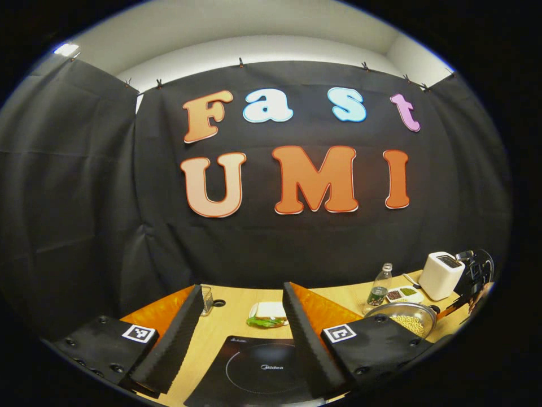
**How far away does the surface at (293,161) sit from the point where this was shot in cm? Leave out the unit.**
59

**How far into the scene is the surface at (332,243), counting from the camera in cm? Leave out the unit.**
62

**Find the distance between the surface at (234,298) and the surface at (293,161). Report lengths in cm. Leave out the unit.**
62

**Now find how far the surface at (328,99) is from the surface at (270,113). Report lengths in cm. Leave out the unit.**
24

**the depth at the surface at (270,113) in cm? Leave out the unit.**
58

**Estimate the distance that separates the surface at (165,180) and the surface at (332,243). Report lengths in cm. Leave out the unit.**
74

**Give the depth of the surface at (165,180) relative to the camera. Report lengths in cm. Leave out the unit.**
66

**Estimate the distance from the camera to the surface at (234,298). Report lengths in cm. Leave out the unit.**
59

